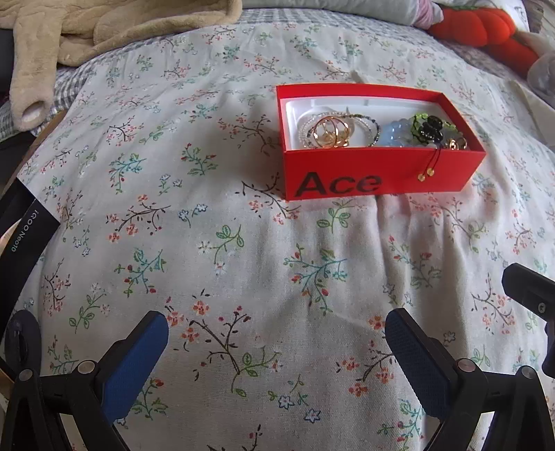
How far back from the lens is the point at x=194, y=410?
It's about 12.3 cm away.
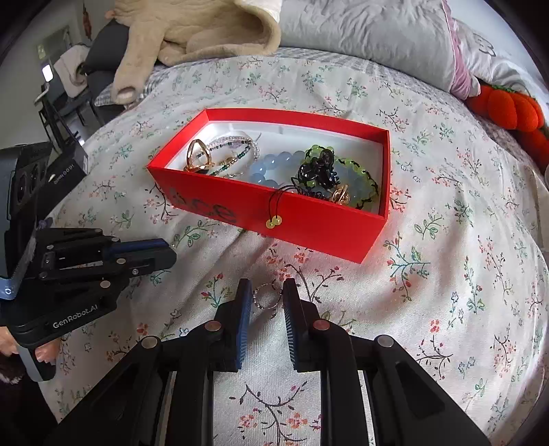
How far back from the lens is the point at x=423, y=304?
It's about 11.4 cm away.
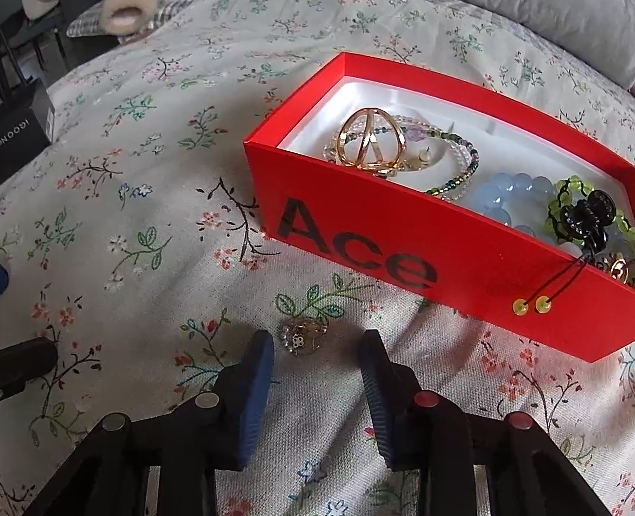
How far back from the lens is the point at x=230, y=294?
It's about 13.3 cm away.
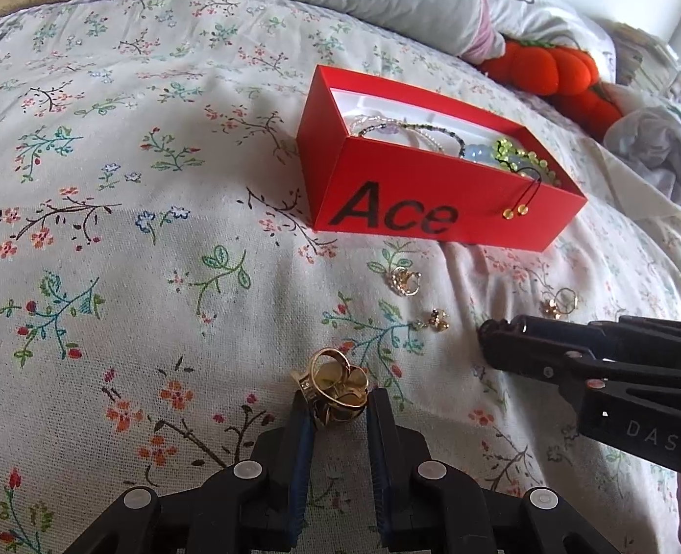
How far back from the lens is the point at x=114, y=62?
It's about 24.9 cm away.
